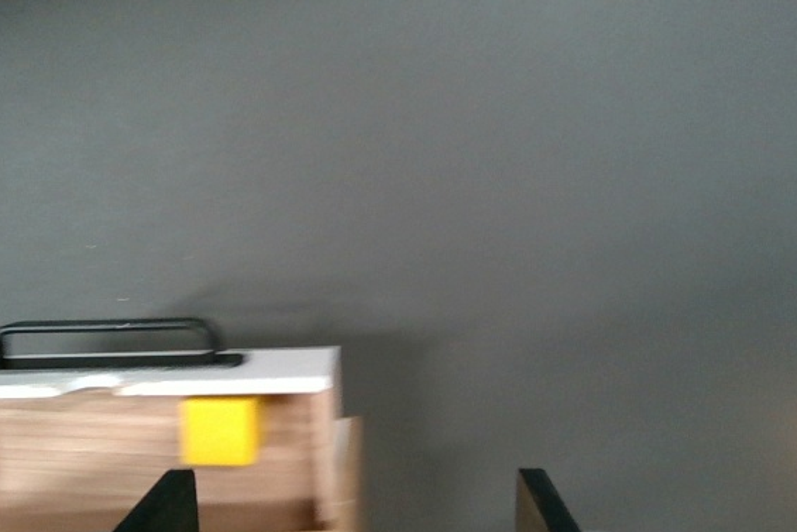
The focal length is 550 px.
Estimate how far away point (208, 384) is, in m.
0.372
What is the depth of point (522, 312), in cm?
55.7
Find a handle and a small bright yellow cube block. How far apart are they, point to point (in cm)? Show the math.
Handle: at (206, 356), depth ≈ 41.0 cm
Small bright yellow cube block: at (219, 426), depth ≈ 39.7 cm
Gap in the image plane ≈ 5.2 cm
Depth gap = 41.0 - 39.7 = 1.3 cm
Distance = √(gap in the image plane² + depth gap²) = √(5.2² + 1.3²) = 5.4 cm
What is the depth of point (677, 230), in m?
0.547
